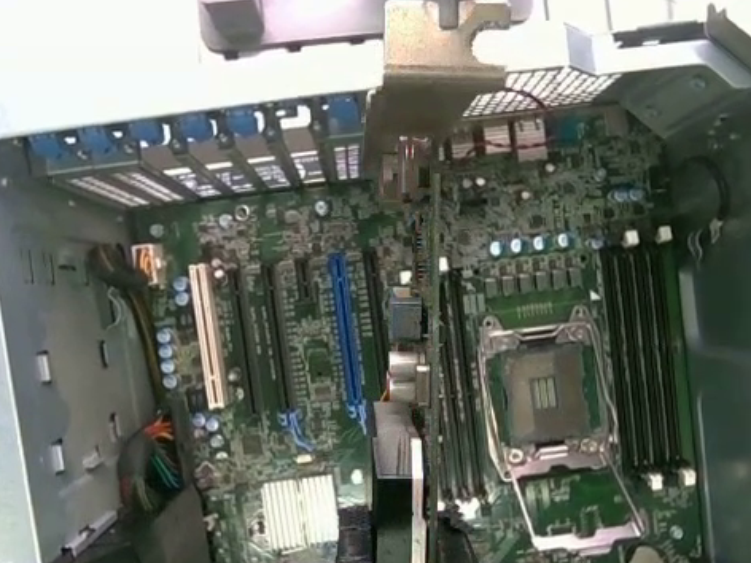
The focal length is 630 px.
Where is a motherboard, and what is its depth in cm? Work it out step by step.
Pixel: (287, 295)
Edge pixels: (181, 417), (683, 349)
Size in the image = sqrt((683 - 181)^2 + (417 - 349)^2) = 507 px
Physical size: about 31.2 cm
Distance from the camera = focal length * physical size / size in the image = 630 * 31.2 / 507 = 38.8 cm
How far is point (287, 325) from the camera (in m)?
0.38
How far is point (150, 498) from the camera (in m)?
0.32
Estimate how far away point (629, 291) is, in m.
0.38
